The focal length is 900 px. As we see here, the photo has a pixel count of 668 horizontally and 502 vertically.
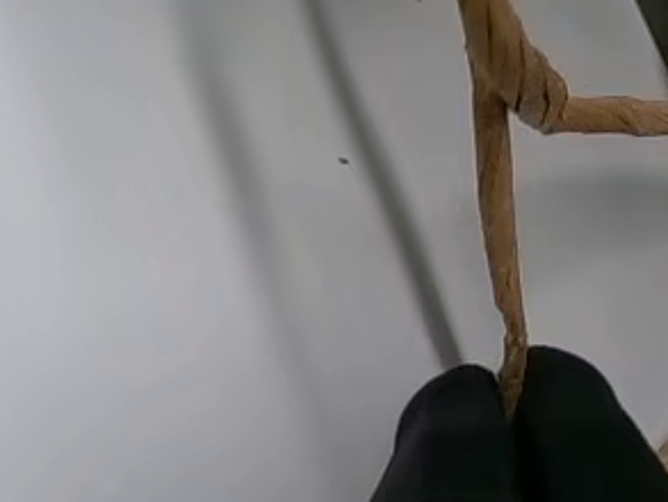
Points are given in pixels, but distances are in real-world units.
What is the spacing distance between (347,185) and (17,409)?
5.3 centimetres

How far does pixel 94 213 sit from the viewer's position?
120 millimetres

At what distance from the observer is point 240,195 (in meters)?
0.125

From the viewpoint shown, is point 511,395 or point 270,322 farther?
point 270,322

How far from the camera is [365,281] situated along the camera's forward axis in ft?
0.402

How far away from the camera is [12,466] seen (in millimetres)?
105

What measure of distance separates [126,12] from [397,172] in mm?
45

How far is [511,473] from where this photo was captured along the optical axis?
6.8cm

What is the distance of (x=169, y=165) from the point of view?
0.125 metres

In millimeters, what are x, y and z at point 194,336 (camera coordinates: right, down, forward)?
(-17, 11, 115)

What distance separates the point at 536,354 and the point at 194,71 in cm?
6.9

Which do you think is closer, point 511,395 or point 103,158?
point 511,395

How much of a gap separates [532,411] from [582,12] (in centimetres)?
8.7

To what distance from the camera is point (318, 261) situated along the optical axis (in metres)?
0.123

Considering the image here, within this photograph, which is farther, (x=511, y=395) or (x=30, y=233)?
(x=30, y=233)

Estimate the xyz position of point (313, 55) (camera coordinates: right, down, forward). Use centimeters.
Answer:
(-0.3, -2.9, 13.7)

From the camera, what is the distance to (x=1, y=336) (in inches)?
4.37

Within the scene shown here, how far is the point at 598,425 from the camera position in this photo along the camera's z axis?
0.241 ft

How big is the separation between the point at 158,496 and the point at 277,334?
25 millimetres

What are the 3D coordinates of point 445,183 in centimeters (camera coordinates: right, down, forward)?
(1.7, -1.0, 13.1)

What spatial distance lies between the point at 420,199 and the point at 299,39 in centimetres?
3.1
